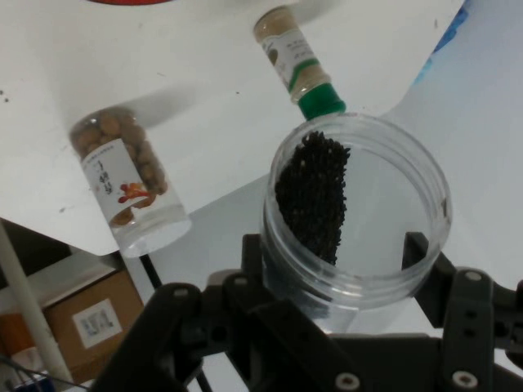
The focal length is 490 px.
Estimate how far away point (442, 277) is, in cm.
15.6
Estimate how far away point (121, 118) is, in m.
0.432
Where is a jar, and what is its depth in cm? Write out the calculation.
Position in the image: (140, 204)
Edges: (96, 112), (160, 247)
Size in pixels = √((160 - 96)² + (247 - 112)²) = 149 px
True size ≈ 12.9 cm
Distance = focal length · true size / size in pixels = 490 · 12.9 / 149 = 42.4 cm
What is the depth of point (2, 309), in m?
1.131
